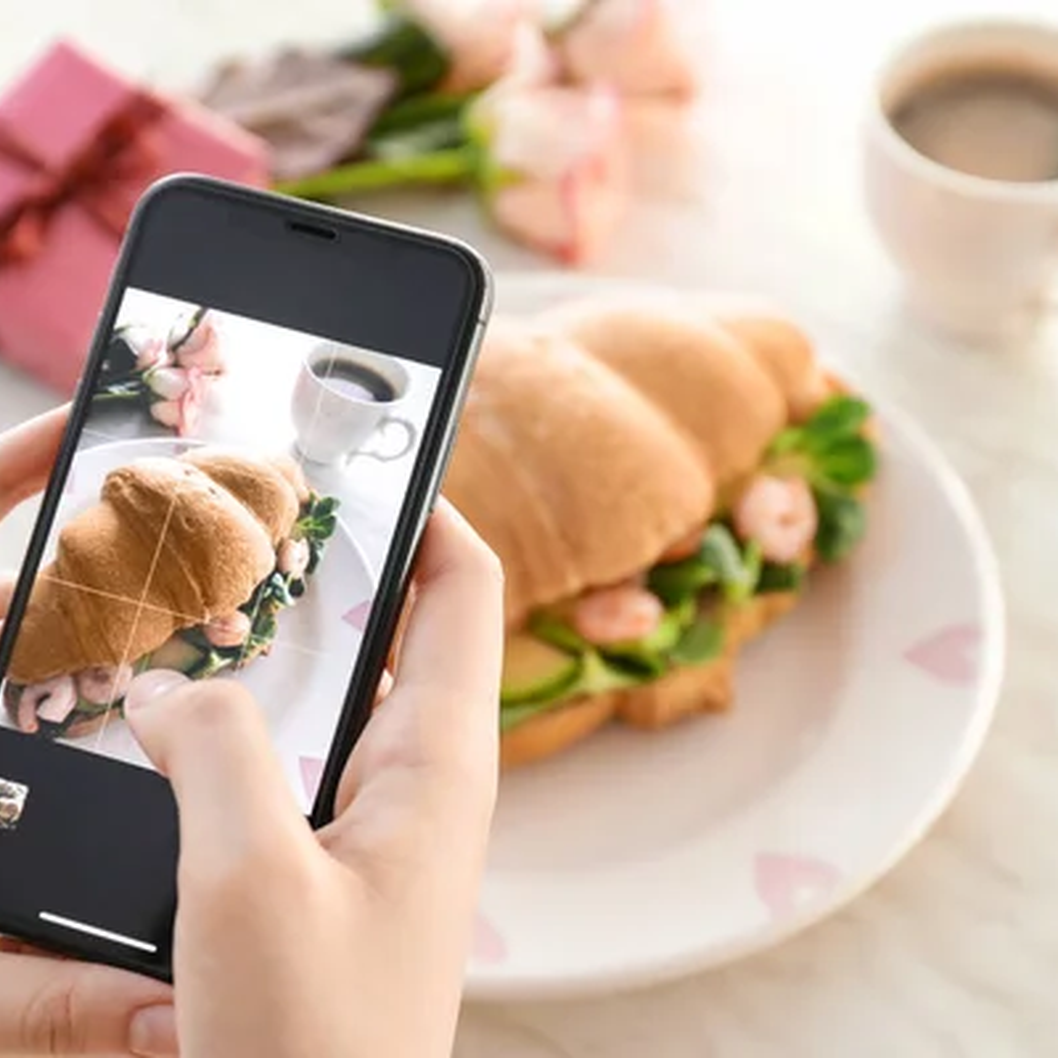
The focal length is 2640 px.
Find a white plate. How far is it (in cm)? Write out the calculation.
Pixel: (765, 763)
Endpoints: (522, 995), (982, 530)
Size in pixels = sqrt((982 - 522)**2 + (995 - 530)**2) = 654 px
Physical size ~ 17.0 cm
Distance = focal length * physical size / size in pixels = 2640 * 17.0 / 654 = 68.6 cm
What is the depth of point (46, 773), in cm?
54.2
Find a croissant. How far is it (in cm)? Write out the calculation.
Pixel: (625, 501)
Endpoints: (567, 744), (673, 305)
Size in pixels = sqrt((673 - 567)**2 + (744 - 305)**2) = 452 px
Physical size ~ 12.0 cm
Distance = focal length * physical size / size in pixels = 2640 * 12.0 / 452 = 70.1 cm
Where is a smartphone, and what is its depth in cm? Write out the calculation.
Pixel: (210, 543)
Endpoints: (27, 940), (361, 218)
Size in pixels = sqrt((361 - 27)**2 + (940 - 218)**2) = 796 px
Physical size ~ 16.4 cm
Distance = focal length * physical size / size in pixels = 2640 * 16.4 / 796 = 54.4 cm
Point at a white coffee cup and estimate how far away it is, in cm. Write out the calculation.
Pixel: (998, 220)
Endpoints: (993, 22), (1003, 342)
Size in pixels = sqrt((1003 - 993)**2 + (342 - 22)**2) = 320 px
Physical size ~ 9.2 cm
Distance = focal length * physical size / size in pixels = 2640 * 9.2 / 320 = 75.9 cm
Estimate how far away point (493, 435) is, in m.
0.700
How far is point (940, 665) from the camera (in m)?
0.697
